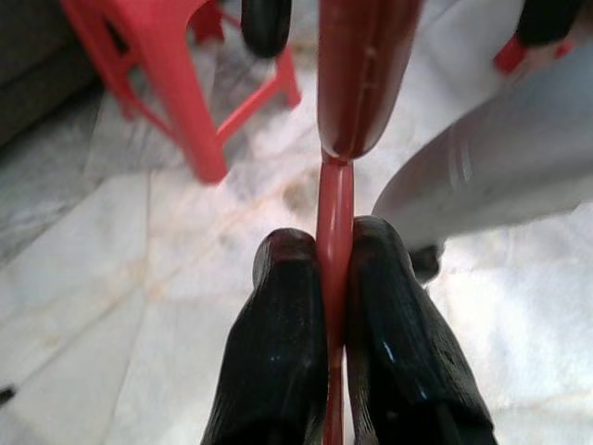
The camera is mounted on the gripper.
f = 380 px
**Estimate the camera's range to the surface at column 252, row 128.**
Approx. 0.950 metres.

**Hey, which is nearer the camera, the surface at column 232, row 219 or the thin red bar near column 334, row 199?**
The thin red bar near column 334, row 199.

**Say whether the surface at column 491, row 204 sits closer to the lens than the surface at column 61, row 366 does. True or false?**
True.

**Checking: how far is the thin red bar near column 334, row 199 from the surface at column 209, row 293?**
Approx. 0.721 metres.

**Compute the norm of the vector from the surface at column 491, row 204 to the surface at column 232, row 219.**
Approx. 0.650 metres.

**I'd like the distance from the camera to the surface at column 240, row 120.**
Approx. 0.793 metres.

